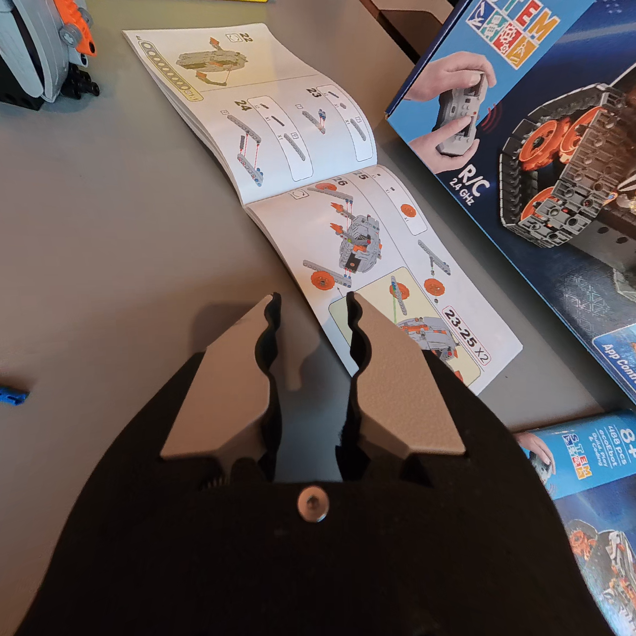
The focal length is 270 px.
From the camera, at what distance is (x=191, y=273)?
0.154 metres

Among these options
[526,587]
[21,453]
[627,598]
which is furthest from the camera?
[627,598]

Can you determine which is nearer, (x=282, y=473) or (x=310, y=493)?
(x=310, y=493)

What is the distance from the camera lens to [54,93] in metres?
0.159

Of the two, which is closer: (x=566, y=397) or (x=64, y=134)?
(x=64, y=134)

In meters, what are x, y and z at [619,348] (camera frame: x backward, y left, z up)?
(-0.169, -0.191, -0.020)

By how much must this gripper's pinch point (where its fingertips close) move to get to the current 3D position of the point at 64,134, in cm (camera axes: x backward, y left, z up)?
(-1.1, 15.5, 10.0)

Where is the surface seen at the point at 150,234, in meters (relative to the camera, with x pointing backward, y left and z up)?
(-0.156, 0.098, 0.049)

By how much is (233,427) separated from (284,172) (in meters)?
0.172

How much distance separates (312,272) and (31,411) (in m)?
0.147

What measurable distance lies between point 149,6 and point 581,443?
46.8 centimetres

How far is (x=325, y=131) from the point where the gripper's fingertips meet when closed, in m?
0.132

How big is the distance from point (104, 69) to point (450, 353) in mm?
314

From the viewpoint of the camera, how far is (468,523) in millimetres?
47

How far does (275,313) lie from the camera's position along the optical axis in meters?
0.129

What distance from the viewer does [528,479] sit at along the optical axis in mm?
57

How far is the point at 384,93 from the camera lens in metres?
0.268

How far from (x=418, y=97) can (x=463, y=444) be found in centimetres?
23.9

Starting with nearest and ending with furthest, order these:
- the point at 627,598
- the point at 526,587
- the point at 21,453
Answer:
the point at 526,587 → the point at 21,453 → the point at 627,598

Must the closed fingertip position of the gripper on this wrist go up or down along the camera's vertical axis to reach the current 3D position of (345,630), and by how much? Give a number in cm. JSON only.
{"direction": "down", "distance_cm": 5.7}

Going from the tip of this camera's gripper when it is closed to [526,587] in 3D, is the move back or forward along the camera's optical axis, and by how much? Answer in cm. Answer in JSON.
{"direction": "back", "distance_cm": 11.3}

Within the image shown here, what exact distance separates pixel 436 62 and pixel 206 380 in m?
0.251

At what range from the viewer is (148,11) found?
223mm

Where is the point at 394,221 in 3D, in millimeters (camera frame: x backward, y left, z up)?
(-199, -57, 72)

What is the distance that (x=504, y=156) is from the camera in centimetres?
17.7

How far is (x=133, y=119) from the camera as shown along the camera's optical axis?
18.1 cm

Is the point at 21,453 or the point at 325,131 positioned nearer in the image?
the point at 21,453
